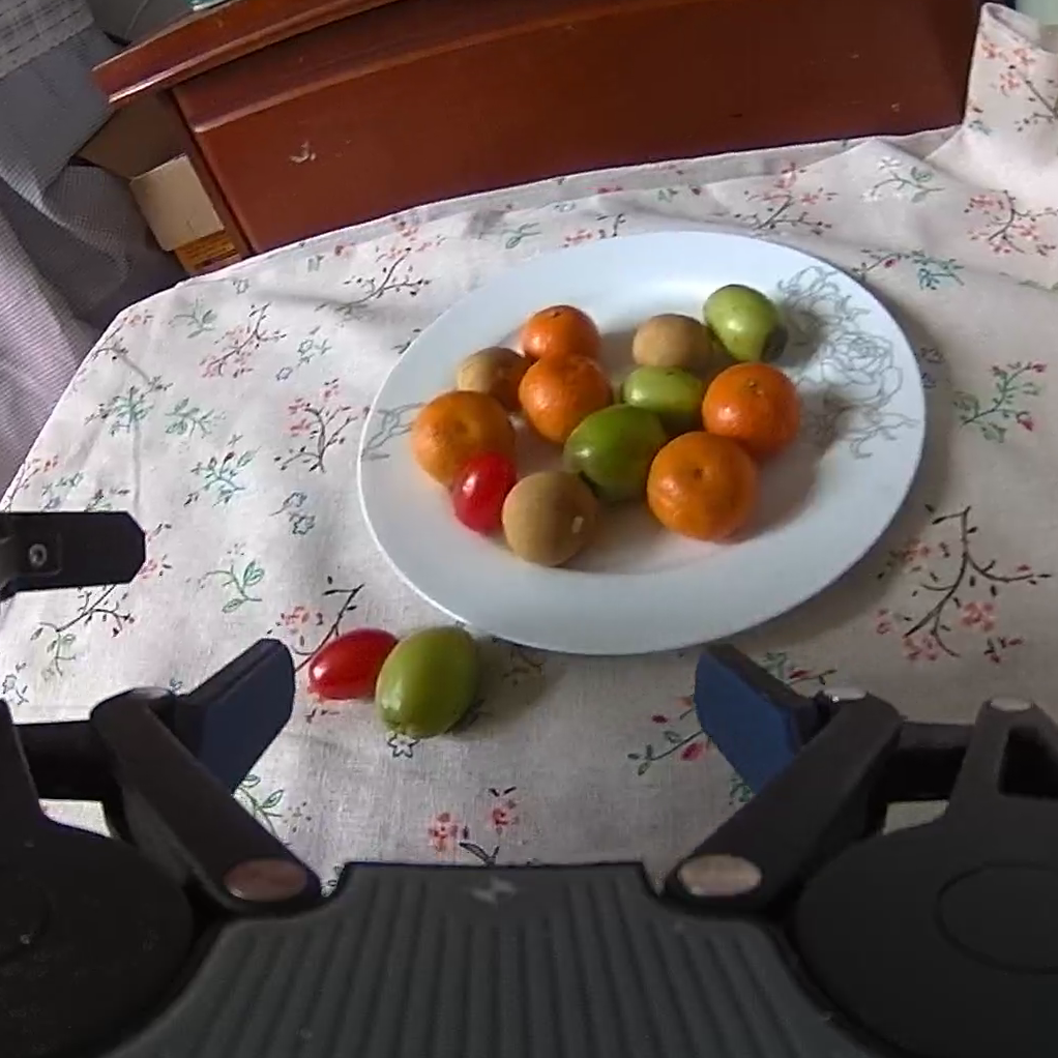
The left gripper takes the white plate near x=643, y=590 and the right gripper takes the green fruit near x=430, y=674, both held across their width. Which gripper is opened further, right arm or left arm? left arm
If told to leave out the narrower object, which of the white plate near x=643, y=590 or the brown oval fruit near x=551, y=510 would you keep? the white plate
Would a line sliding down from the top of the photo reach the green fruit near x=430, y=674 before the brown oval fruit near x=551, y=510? no
